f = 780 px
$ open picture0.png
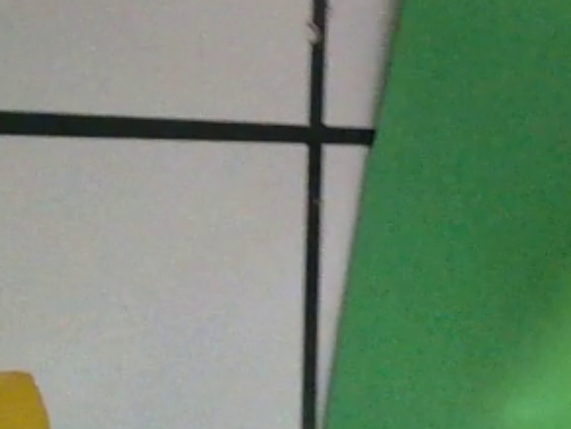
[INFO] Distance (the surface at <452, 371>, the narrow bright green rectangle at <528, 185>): 2.0 in
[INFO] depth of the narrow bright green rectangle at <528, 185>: 7.6 in
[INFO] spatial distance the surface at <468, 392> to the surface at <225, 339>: 2.7 in
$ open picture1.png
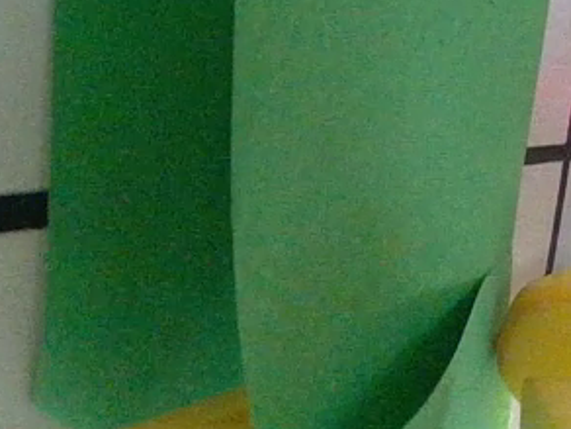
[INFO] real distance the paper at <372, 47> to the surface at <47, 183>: 1.6 in
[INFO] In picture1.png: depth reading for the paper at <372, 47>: 3.7 in
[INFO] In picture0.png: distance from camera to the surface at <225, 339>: 6.0 in
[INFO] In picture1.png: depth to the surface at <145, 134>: 3.4 in
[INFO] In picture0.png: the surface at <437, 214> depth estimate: 7.0 in
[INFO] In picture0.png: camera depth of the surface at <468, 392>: 7.4 in
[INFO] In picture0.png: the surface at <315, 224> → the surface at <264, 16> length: 1.7 in
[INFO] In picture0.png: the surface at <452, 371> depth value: 7.3 in
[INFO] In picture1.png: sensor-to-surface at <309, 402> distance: 3.8 in
